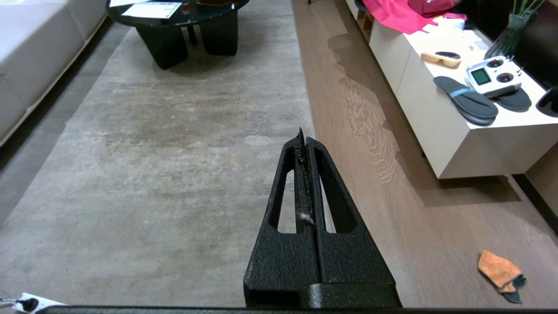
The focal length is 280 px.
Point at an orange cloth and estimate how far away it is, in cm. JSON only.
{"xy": [497, 267], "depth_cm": 103.9}
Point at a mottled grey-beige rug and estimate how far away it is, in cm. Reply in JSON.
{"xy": [130, 228], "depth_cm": 121.5}
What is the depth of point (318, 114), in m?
1.660
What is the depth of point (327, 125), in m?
1.597
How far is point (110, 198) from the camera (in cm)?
131.3
